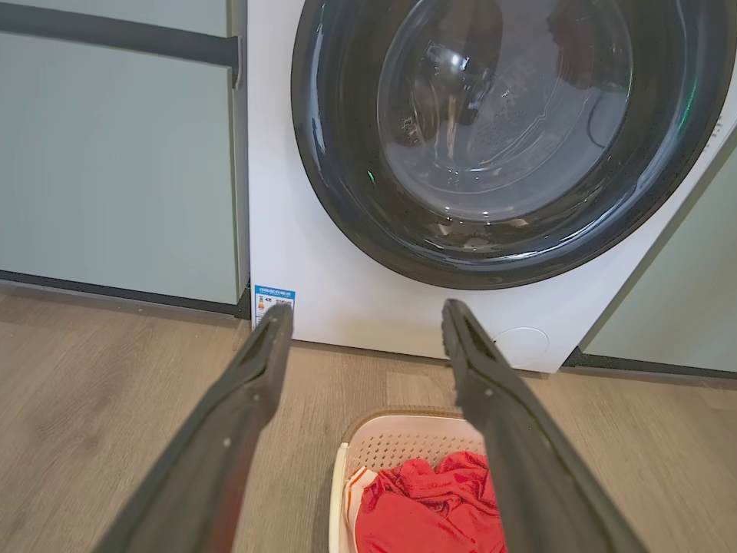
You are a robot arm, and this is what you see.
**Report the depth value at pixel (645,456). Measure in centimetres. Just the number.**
67.3

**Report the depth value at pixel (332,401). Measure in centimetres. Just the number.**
65.4

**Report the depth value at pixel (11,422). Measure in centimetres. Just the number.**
54.1

